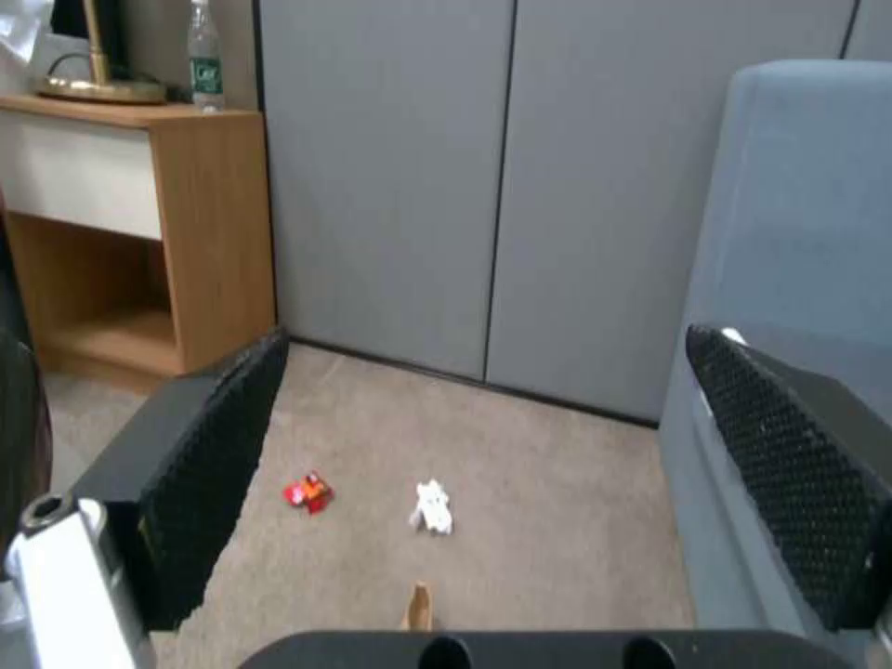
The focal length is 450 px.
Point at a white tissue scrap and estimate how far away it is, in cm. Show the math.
Position in the image: (432, 509)
Opposite edges: (429, 529), (438, 483)
Size in the image = sqrt((438 - 429)**2 + (529 - 483)**2) = 47 px
True size ~ 7.1 cm
Distance = focal length * true size / size in the image = 450 * 7.1 / 47 = 68.0 cm
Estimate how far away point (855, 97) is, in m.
0.572
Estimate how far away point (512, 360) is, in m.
1.019
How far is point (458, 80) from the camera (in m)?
0.888
